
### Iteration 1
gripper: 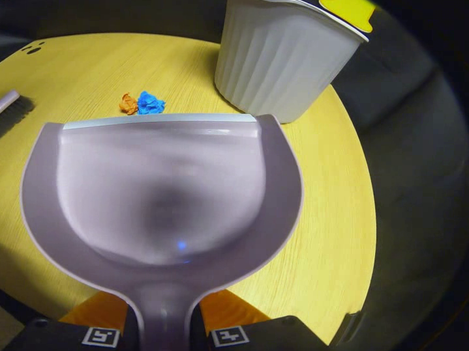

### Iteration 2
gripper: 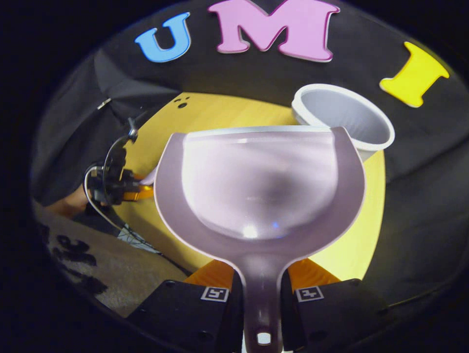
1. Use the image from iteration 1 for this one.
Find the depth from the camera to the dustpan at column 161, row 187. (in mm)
159
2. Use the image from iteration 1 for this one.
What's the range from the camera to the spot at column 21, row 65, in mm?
275
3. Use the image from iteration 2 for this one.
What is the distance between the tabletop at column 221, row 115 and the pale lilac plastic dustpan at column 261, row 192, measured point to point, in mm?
518
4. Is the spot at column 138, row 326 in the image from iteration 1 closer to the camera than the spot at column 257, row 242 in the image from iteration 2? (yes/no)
yes
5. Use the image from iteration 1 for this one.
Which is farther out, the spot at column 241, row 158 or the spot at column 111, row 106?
spot at column 111, row 106
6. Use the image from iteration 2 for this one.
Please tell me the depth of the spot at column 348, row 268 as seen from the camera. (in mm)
255
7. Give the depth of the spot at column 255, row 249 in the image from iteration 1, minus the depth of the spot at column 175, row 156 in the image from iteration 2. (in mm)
-46
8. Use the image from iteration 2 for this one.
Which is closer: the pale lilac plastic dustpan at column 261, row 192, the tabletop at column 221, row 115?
pale lilac plastic dustpan
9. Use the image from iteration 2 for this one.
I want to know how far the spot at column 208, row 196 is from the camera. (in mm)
180
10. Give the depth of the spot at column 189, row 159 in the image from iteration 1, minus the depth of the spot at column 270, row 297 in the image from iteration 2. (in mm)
103
